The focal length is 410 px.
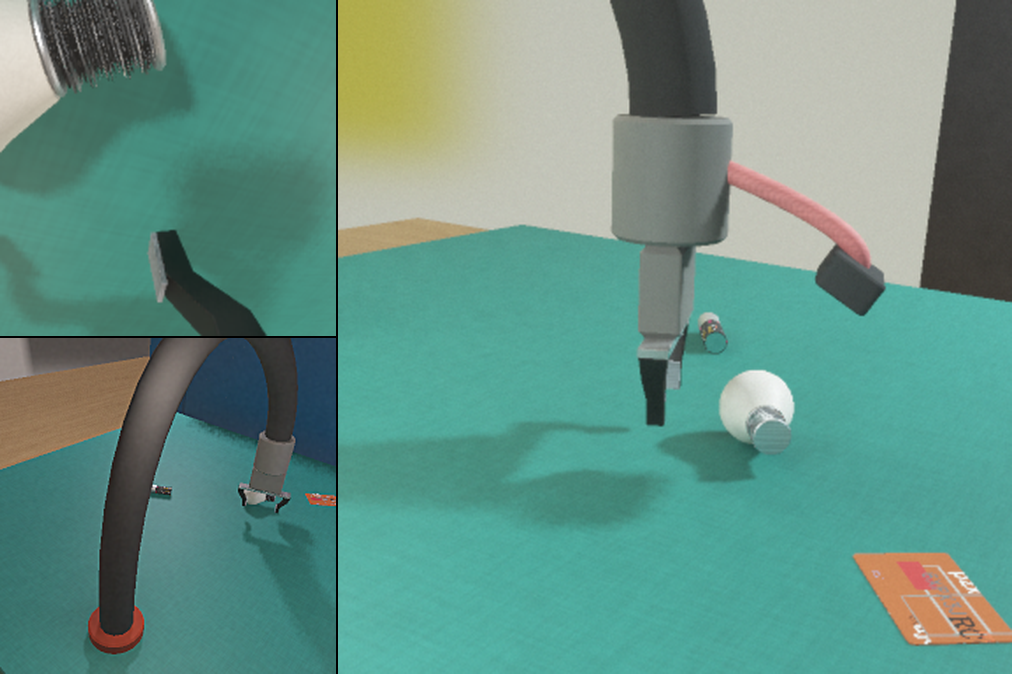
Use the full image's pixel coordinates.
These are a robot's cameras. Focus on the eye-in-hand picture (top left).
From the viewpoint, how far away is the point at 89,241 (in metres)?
0.174

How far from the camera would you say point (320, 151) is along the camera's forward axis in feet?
0.567

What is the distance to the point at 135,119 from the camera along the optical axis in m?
0.139

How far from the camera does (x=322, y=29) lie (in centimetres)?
13.5

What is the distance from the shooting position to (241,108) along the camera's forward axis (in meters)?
0.147

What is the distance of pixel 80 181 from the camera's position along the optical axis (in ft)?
0.495

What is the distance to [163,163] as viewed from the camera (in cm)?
15.5

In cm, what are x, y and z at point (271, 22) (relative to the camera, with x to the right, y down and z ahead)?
(3.6, -4.6, 12.8)

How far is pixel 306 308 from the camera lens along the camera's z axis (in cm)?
27.5

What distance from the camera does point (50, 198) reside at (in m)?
0.153
